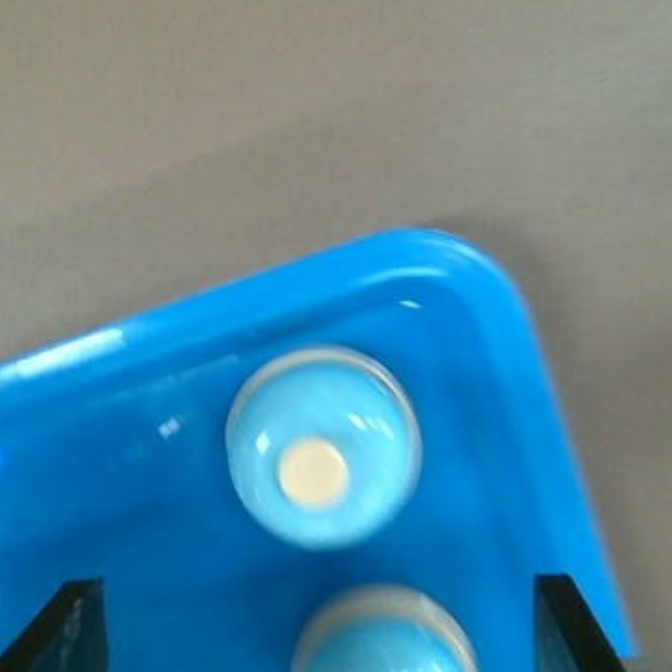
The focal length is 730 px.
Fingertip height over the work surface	3.7 inches
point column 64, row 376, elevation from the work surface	1.4 inches
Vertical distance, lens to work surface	9.8 inches
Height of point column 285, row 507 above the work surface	1.7 inches
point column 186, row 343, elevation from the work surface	1.3 inches
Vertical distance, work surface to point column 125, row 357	1.4 inches
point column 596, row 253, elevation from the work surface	0.0 inches
